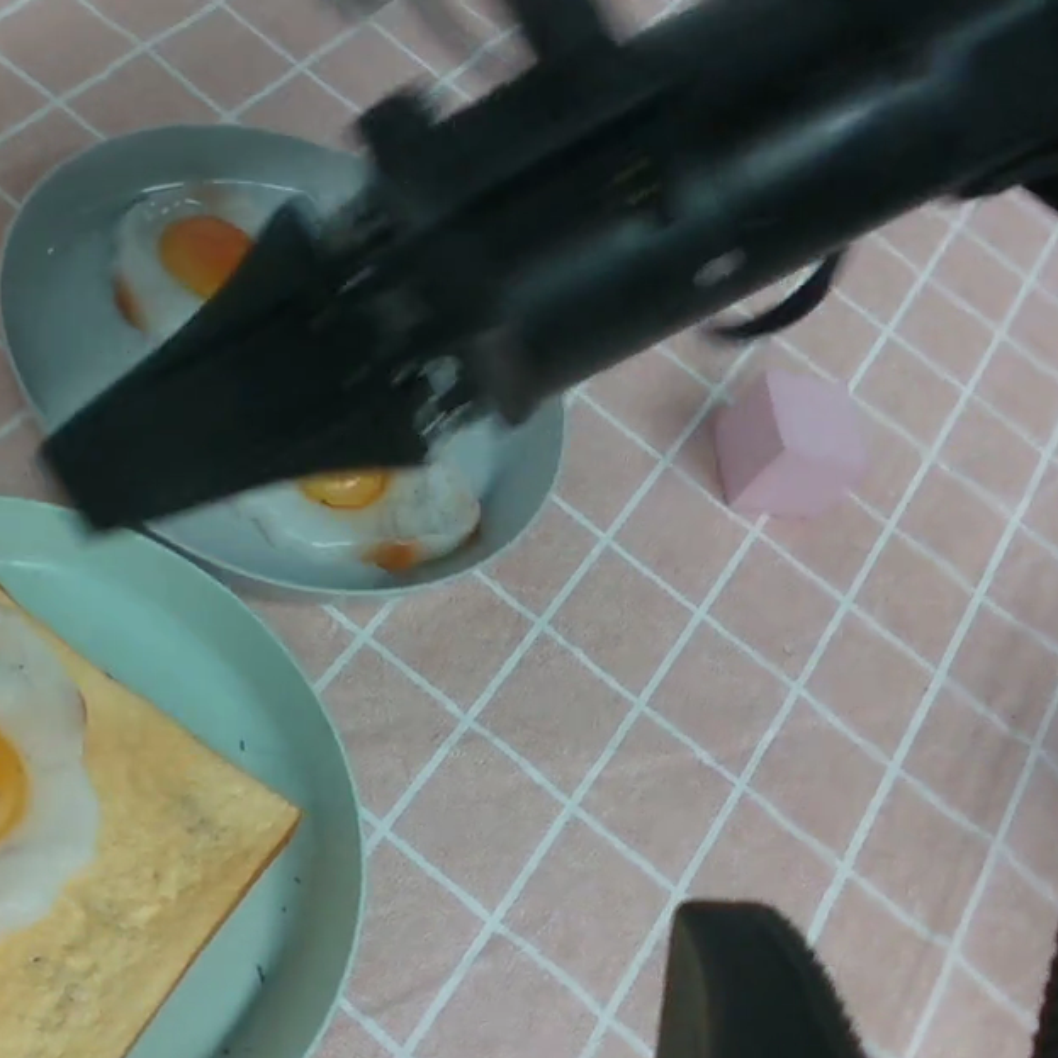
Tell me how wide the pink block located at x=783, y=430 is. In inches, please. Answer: 1.9 inches
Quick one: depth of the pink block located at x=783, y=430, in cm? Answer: 51.5 centimeters
